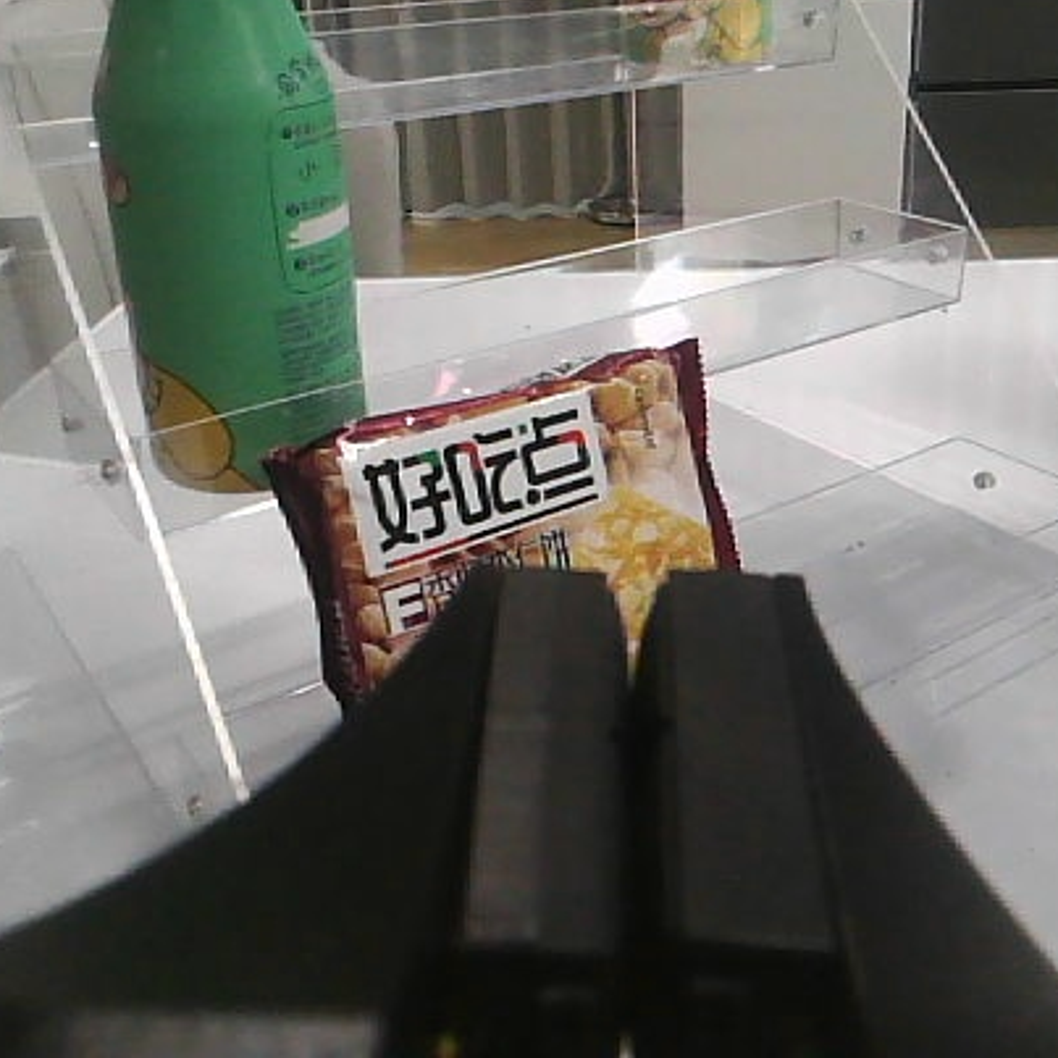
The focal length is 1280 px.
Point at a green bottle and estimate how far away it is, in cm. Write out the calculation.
Pixel: (211, 93)
Edge pixels: (100, 156), (334, 122)
Apparent size = sqrt((334 - 100)**2 + (156 - 122)**2) = 236 px
Actual size ~ 6.3 cm
Distance from the camera = focal length * actual size / apparent size = 1280 * 6.3 / 236 = 34.2 cm
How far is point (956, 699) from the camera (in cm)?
44.5
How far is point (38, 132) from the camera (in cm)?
40.9
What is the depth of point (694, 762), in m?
0.084
